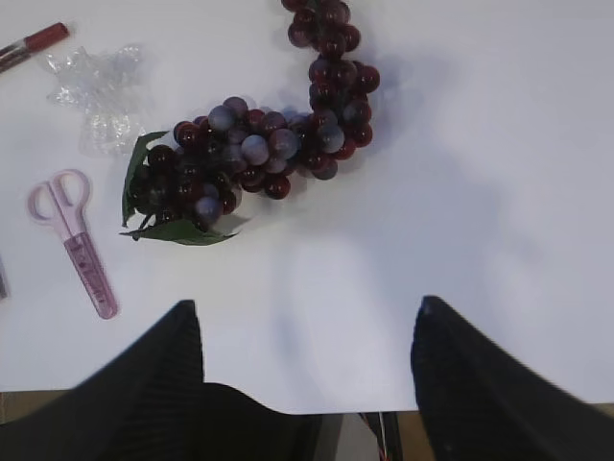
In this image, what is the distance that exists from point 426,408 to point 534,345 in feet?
0.790

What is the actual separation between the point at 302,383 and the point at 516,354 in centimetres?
14.6

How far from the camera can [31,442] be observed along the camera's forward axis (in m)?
0.063

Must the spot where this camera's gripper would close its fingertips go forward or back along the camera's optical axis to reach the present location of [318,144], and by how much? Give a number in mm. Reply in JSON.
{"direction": "forward", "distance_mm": 180}

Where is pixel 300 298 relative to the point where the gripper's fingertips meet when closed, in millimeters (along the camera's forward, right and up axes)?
(219, -5, -37)

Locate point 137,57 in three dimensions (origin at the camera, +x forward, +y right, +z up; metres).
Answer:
(0.381, -0.138, 0.125)

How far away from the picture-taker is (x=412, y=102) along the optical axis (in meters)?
0.342

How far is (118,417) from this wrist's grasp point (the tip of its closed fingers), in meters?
0.057

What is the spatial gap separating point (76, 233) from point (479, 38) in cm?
33.5

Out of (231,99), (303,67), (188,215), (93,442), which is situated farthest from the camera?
(303,67)

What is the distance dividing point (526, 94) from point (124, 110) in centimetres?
30.2

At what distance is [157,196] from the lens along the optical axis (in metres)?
0.306

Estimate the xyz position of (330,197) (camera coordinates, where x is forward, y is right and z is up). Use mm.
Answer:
(344, 16, 11)

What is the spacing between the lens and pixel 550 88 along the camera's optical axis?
327 millimetres

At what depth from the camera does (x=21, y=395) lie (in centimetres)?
37.2

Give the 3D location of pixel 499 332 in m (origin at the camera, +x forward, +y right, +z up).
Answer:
(0.317, 0.127, -0.081)

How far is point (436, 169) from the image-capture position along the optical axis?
33.4 cm

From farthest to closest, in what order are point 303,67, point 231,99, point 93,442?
point 303,67 → point 231,99 → point 93,442

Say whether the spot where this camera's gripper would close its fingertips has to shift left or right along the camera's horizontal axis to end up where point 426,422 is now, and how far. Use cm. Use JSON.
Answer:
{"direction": "right", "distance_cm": 2.8}

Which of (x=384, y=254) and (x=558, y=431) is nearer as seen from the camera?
(x=558, y=431)

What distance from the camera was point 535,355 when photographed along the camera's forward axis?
0.312 metres

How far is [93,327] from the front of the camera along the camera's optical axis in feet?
1.192

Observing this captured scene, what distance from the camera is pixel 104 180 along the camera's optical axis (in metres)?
0.374

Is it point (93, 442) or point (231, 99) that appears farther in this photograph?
point (231, 99)

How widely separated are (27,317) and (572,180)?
415 millimetres

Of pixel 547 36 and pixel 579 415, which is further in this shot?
pixel 547 36

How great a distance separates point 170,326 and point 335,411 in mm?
260
